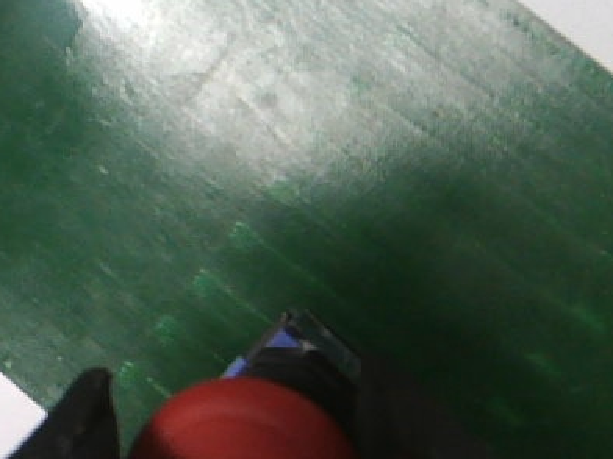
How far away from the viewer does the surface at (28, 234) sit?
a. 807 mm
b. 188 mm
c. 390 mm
b. 188 mm
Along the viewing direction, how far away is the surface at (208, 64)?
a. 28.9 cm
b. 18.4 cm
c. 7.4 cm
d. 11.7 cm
b. 18.4 cm
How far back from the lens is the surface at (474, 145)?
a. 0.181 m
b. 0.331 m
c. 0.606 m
a. 0.181 m
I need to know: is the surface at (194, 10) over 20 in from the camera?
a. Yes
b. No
b. No
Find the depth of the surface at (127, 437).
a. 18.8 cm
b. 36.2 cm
a. 18.8 cm
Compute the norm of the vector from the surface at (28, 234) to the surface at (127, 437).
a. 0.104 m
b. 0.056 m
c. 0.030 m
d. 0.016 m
b. 0.056 m
